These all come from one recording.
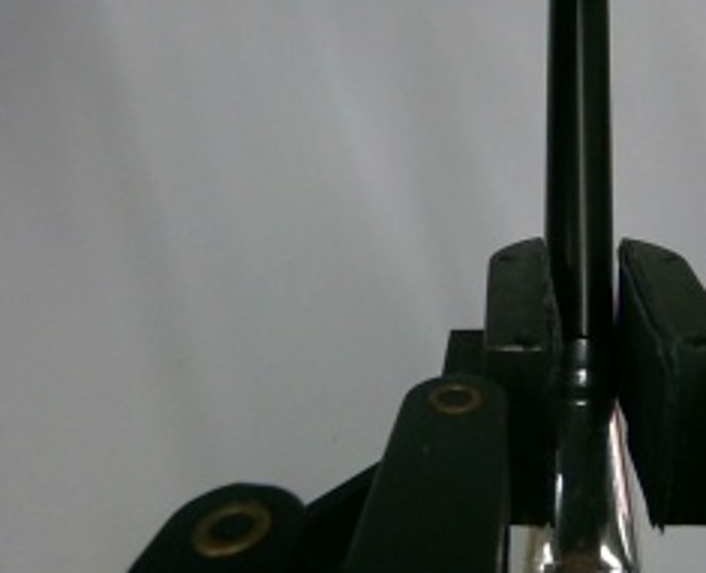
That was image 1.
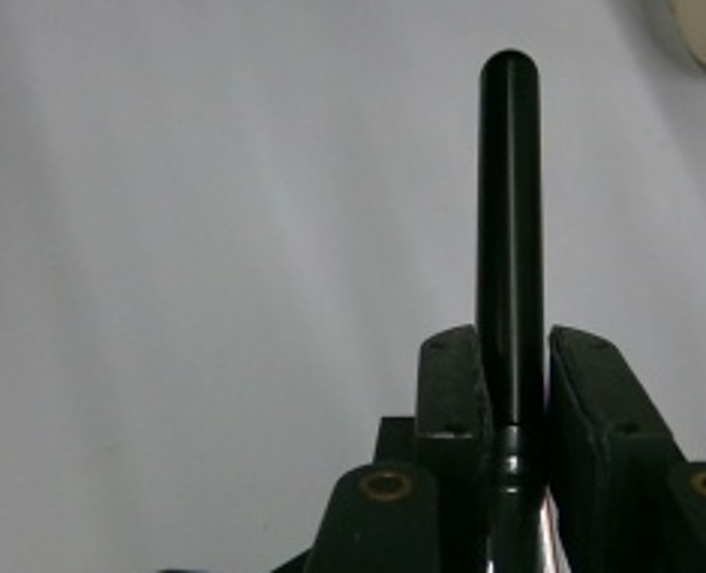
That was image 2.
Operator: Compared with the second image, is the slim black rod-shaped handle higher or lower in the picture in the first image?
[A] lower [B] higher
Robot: [B]
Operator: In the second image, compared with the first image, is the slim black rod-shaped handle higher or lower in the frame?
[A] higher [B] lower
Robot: [B]
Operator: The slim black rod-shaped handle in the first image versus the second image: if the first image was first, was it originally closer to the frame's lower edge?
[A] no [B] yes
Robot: [A]
